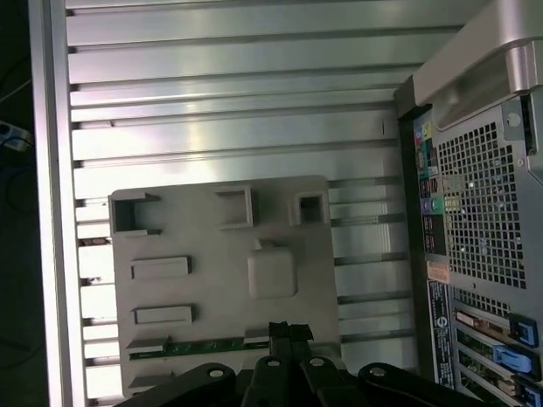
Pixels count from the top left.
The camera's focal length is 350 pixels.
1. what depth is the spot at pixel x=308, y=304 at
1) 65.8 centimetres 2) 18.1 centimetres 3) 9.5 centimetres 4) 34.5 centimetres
4
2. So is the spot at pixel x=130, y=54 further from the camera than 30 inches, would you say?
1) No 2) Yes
1
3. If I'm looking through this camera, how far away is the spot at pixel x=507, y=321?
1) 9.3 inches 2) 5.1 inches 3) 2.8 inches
1
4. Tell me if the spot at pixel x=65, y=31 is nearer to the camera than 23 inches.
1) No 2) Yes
2
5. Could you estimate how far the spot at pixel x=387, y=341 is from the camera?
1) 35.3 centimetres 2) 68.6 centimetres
1
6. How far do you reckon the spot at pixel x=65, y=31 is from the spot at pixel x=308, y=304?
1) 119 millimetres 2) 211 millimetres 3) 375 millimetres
3
